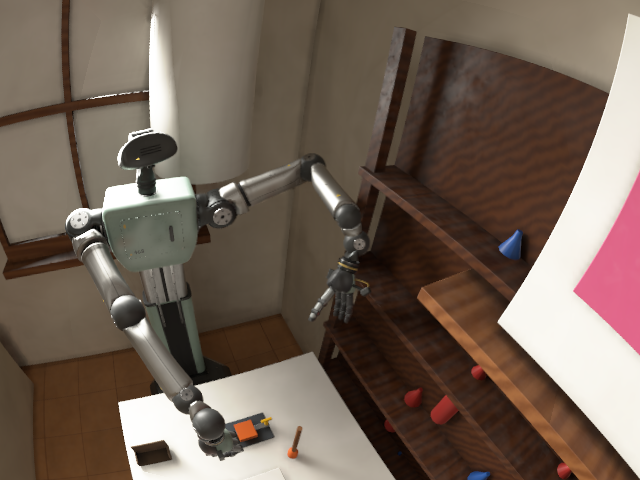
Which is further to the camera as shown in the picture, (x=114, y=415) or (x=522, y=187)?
(x=114, y=415)

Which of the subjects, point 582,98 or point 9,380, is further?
point 9,380

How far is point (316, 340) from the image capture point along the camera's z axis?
6.745 ft

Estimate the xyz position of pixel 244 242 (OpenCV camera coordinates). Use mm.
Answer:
(-481, 16, 2023)

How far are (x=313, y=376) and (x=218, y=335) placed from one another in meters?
1.313

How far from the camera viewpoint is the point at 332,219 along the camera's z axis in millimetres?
1621

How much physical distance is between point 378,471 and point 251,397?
553 millimetres

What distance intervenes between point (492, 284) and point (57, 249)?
1797mm

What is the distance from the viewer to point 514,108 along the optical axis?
0.604m

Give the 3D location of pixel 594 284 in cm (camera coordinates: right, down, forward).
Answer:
(38.4, 6.2, 33.6)

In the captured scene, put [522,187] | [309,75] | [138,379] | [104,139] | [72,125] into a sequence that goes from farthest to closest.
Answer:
[138,379], [309,75], [104,139], [72,125], [522,187]

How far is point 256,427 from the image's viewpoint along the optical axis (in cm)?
100.7

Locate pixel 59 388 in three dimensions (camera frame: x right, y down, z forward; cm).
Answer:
(-183.6, 104.7, 158.8)

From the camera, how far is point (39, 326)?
154.1 cm

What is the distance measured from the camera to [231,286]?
2184mm

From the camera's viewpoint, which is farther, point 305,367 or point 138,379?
point 138,379

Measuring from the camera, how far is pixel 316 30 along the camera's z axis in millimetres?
1428

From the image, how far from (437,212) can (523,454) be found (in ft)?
2.230

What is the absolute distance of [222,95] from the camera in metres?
1.032

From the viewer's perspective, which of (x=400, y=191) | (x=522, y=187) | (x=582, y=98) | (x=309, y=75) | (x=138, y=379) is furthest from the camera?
(x=138, y=379)

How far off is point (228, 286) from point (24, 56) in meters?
1.850

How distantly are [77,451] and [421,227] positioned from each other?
7.496 ft

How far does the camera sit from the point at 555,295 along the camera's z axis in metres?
0.406
